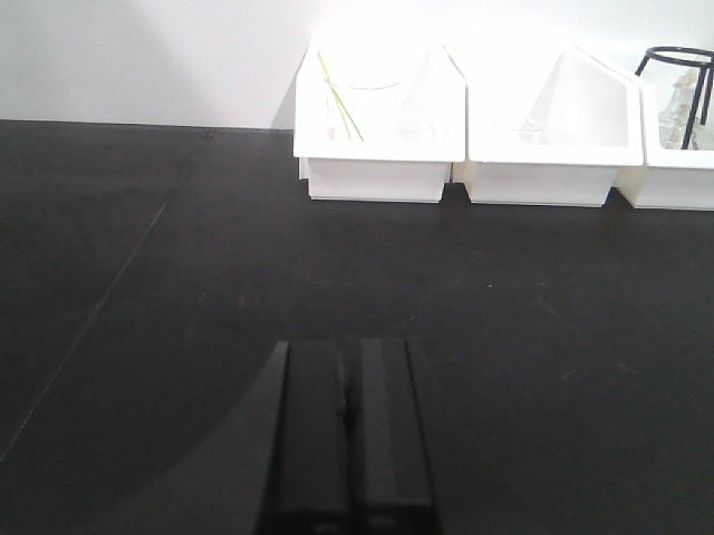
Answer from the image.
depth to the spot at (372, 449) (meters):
0.080
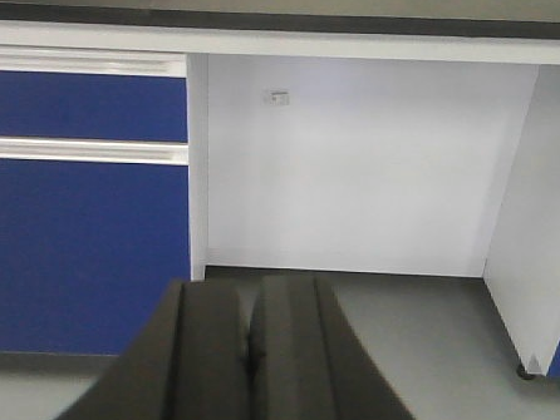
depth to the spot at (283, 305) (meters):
0.103
